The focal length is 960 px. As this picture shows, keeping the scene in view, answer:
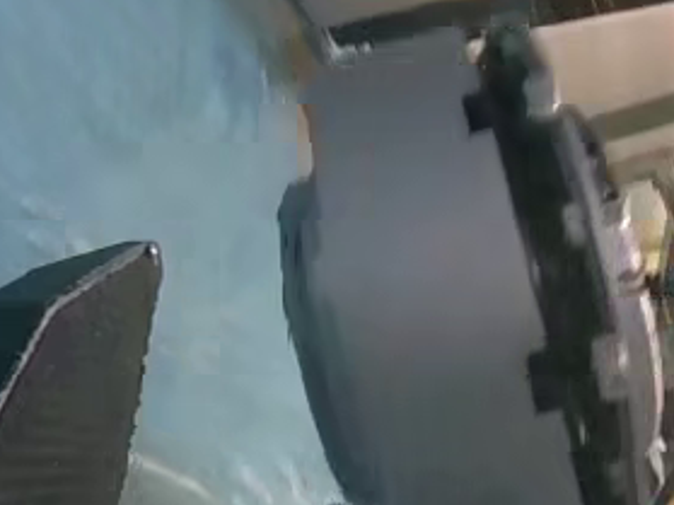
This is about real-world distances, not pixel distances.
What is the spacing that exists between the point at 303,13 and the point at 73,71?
64.6cm

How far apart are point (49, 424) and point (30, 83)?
0.251m

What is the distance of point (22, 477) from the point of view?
0.072 m

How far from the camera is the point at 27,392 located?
7.3 cm

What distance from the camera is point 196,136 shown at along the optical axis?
1.578ft

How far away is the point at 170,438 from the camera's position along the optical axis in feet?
1.099

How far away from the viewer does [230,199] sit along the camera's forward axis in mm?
510

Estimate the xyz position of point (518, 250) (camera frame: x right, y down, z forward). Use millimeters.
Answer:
(21, 0, 110)

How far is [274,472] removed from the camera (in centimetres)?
44.0

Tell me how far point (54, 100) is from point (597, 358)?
254 mm

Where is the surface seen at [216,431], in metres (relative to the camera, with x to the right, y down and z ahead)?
(-0.047, 0.070, 0.381)

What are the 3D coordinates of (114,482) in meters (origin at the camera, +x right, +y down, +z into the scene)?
(-0.022, 0.023, 0.097)

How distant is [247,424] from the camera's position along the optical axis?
42.1 centimetres

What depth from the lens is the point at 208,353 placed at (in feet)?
1.316

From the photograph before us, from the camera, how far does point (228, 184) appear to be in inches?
20.43
